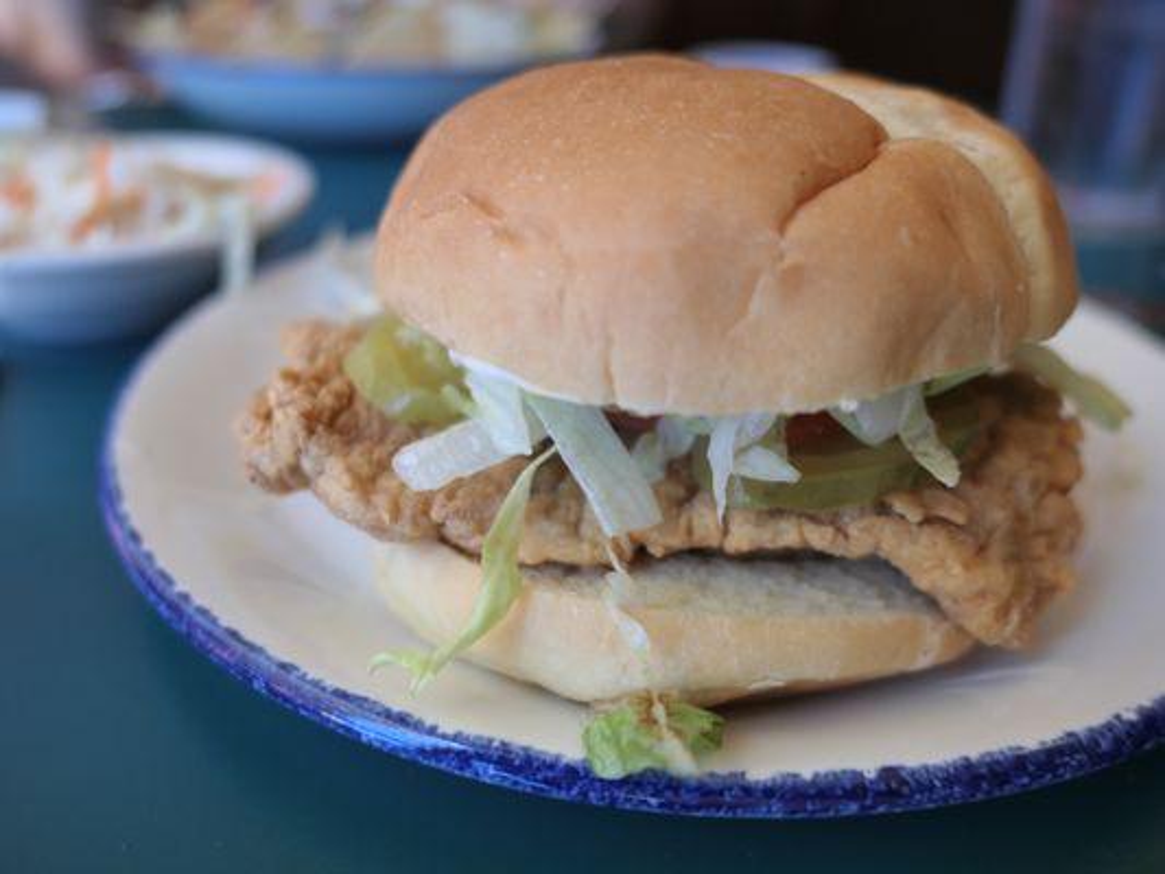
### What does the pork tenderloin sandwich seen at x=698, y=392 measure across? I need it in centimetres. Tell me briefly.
Just about 14.9 centimeters.

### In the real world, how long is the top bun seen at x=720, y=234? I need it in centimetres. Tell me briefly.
11.2 centimeters, roughly.

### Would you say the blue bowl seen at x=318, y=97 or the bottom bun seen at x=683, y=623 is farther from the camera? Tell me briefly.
Probably the blue bowl.

